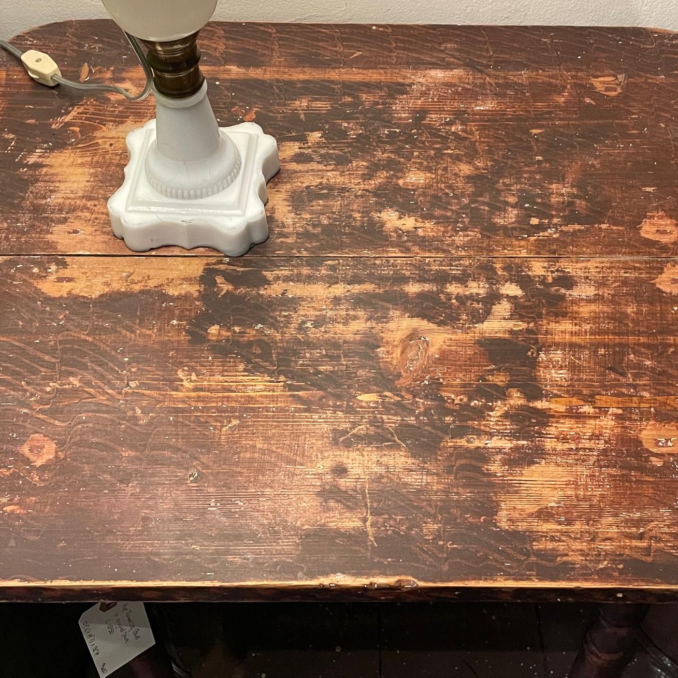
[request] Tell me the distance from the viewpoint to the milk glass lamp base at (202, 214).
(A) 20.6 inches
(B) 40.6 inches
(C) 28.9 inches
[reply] B
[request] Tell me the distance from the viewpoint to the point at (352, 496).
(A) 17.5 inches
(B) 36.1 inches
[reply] B
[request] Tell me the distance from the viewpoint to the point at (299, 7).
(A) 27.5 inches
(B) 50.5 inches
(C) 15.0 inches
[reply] B
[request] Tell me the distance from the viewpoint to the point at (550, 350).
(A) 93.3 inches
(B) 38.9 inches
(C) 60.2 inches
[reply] B
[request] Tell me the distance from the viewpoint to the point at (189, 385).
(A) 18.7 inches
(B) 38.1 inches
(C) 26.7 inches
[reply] B
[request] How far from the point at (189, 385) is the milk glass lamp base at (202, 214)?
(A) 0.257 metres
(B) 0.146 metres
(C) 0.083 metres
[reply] B
